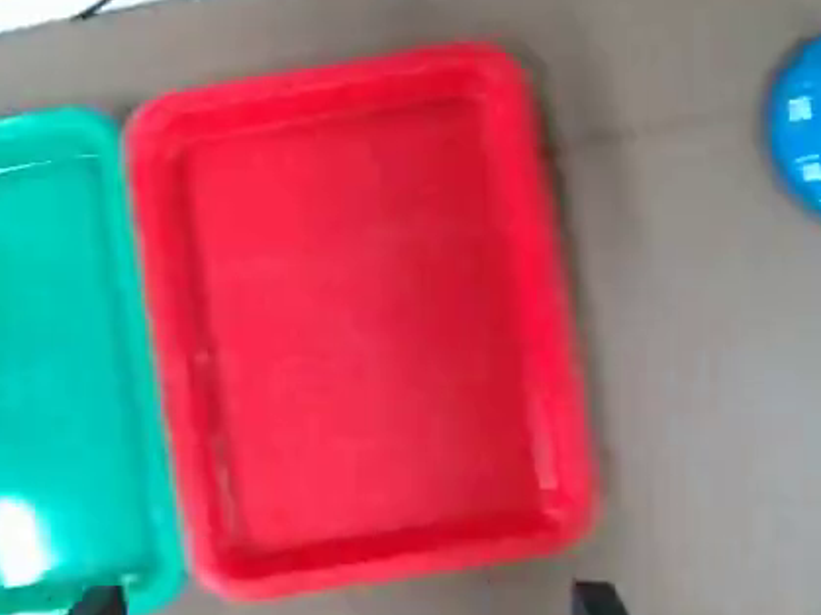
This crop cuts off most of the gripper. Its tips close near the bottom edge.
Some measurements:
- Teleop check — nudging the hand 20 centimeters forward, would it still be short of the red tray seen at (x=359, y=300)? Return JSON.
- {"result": true}
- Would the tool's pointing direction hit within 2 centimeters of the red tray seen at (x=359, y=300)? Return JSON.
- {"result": false}
